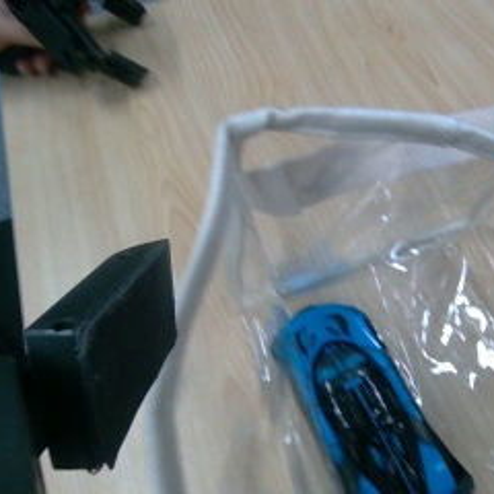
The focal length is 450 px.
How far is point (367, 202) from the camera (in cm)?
37.6
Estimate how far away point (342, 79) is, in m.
0.445
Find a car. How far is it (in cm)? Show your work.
Location: (367, 406)
Opposite edges: (321, 442), (406, 388)
Span in the image = √((406 − 321)² + (442 − 388)²) = 101 px
Actual span ≈ 6.2 cm
Distance from the camera = focal length × actual span / span in the image = 450 × 6.2 / 101 = 27.6 cm
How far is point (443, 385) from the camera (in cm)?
30.6
